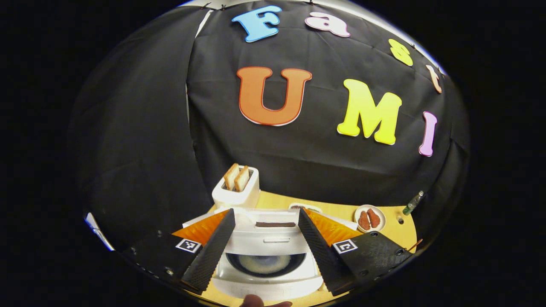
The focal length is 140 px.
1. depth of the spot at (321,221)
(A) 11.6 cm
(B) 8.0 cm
(A) 11.6 cm
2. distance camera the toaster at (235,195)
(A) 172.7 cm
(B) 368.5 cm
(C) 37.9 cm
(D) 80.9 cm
(C) 37.9 cm
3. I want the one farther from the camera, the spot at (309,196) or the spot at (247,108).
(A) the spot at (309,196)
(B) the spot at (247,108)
(A) the spot at (309,196)
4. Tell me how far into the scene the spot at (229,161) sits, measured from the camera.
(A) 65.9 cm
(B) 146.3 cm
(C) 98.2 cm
(A) 65.9 cm
